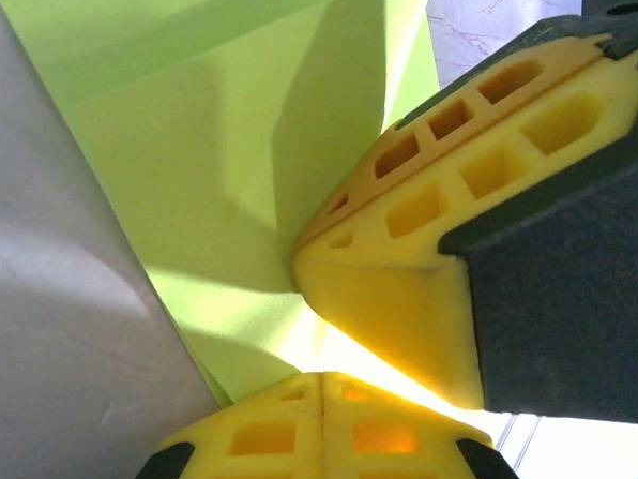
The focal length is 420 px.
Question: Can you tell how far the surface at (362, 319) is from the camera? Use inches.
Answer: 3

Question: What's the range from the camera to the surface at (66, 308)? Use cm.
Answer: 6

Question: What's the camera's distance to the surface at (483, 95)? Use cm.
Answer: 8

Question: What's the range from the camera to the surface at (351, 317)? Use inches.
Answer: 3

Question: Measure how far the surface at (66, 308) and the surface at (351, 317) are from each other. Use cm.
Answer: 5

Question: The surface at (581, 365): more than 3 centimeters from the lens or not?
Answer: yes

